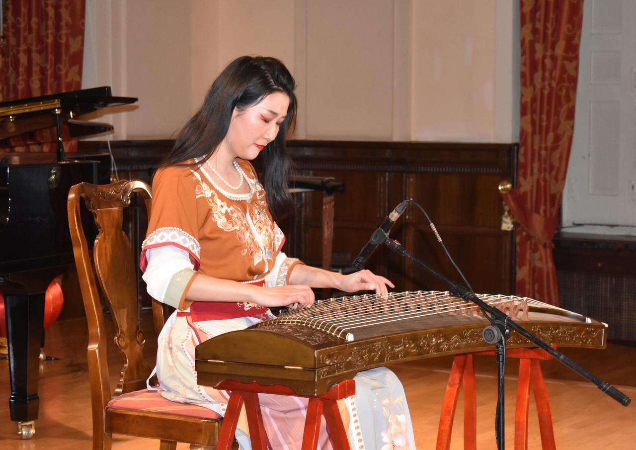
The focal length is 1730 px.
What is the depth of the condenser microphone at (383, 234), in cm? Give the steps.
Edge pixels: (405, 200), (356, 269)
Actual size parallel to the image plane: about 21.9 cm
Size in pixels = sqrt((405 - 356)^2 + (269 - 200)^2) = 85 px
Depth = focal length * actual size / size in pixels = 1730 * 21.9 / 85 = 445.7 cm
